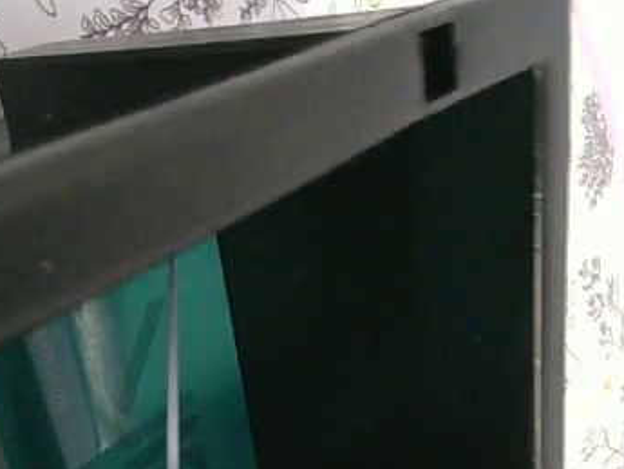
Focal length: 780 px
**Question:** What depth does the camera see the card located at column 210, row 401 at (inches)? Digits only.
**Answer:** 6.0

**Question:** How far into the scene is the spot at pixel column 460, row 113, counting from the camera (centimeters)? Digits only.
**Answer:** 11.5

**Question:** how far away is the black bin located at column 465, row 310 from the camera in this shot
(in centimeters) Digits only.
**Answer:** 12.4

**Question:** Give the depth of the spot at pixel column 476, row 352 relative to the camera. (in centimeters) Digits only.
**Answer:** 12.5

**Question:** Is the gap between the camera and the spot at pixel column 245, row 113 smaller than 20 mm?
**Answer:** No

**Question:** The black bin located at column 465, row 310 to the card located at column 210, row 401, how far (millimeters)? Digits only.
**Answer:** 56

